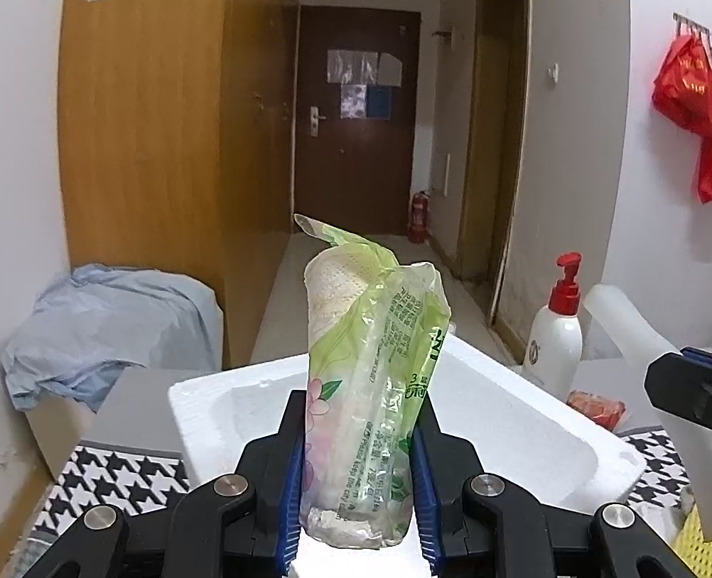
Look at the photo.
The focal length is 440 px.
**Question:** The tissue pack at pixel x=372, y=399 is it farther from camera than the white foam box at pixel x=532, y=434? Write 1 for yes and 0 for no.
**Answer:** 0

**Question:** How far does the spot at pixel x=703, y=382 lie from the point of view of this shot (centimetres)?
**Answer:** 10.1 cm

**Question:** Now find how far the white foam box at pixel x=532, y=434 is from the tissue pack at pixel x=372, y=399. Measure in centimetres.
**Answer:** 15.4 cm

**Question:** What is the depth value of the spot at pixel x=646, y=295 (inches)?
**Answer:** 53.9 in

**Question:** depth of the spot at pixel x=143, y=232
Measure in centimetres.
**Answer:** 131.0 cm

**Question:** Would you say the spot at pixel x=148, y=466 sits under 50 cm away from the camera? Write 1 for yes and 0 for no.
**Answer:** 1

